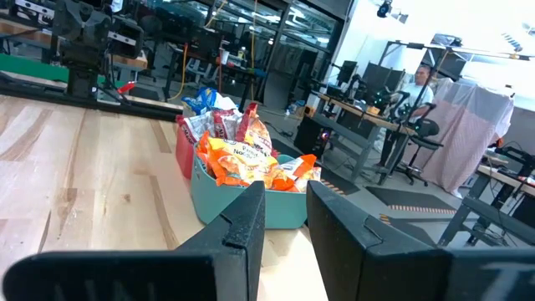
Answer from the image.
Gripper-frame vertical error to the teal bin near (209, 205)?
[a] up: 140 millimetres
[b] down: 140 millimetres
b
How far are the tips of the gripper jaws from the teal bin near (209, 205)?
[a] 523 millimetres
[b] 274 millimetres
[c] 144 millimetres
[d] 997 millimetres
b
